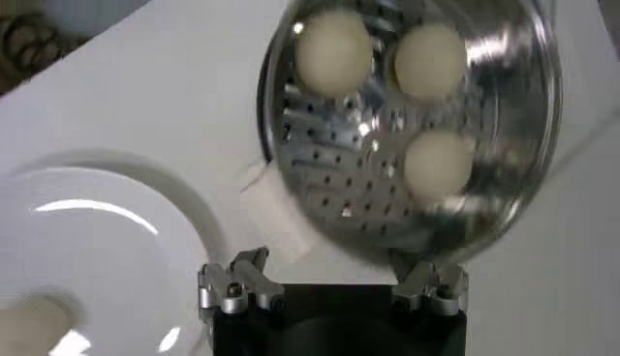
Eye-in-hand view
| point (432,252) distance to camera | 31.3 cm |
| point (60,243) farther than point (429,40) by | 9.1 cm |
| depth excess of point (552,300) over point (101,217) | 24.1 cm |
| depth of point (606,177) | 65.4 cm |
| point (101,217) / point (432,252) distance | 40.8 cm |
| lens-to-point (511,185) distance | 32.6 cm |
| d(point (429,40), point (552,300)) | 64.2 cm |
